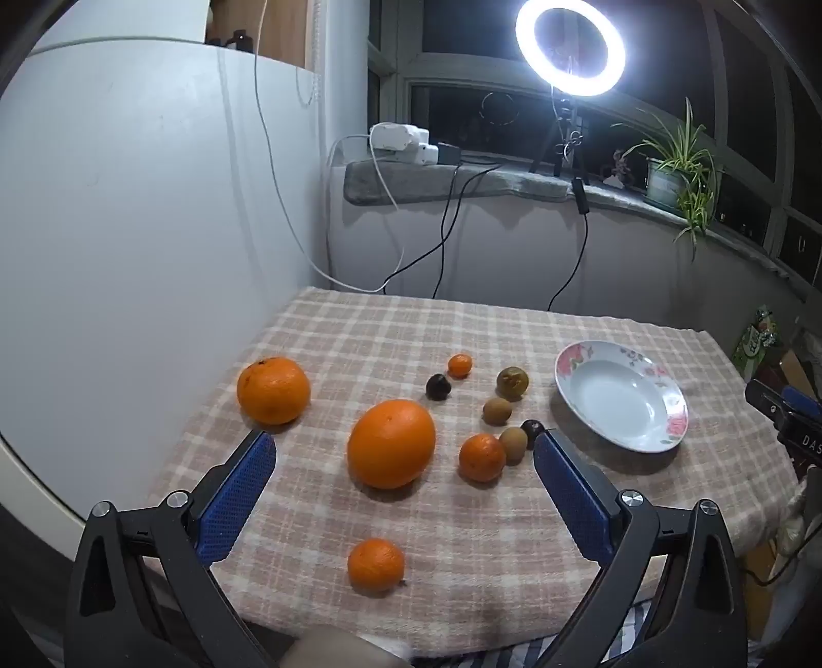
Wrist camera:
Dragging the flowered plate at (620, 393) to the right in the image: toward the centre or away from the centre?
Away from the centre

Where would you grab the flowered plate at (620, 393), its right or left side, to pull it in toward the middle of the image?
Left

